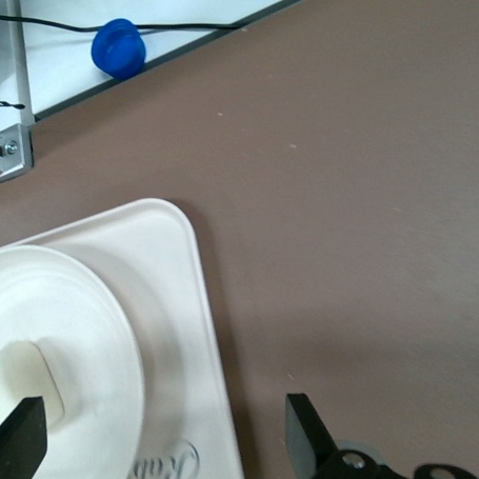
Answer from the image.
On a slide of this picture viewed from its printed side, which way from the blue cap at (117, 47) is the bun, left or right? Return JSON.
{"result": "left"}
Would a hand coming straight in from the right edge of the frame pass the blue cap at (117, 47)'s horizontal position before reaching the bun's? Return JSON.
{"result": "yes"}
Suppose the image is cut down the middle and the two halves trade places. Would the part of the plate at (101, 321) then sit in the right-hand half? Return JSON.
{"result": "yes"}
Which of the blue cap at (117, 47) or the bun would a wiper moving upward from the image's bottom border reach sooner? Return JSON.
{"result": "the bun"}
